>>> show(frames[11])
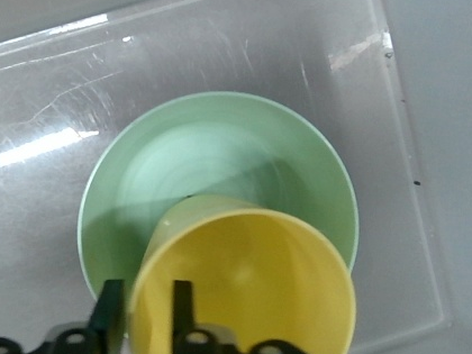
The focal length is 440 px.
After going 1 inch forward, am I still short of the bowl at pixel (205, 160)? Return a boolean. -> true
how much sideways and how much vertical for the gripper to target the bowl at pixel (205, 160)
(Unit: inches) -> 1 inch right; 2 inches up
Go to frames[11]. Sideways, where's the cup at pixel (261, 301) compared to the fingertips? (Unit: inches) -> 2 inches right
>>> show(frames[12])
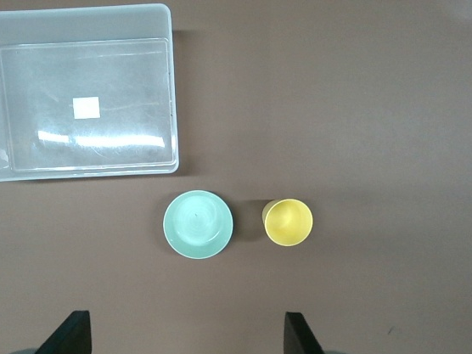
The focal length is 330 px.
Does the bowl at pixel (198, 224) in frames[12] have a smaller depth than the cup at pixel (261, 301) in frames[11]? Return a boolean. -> false
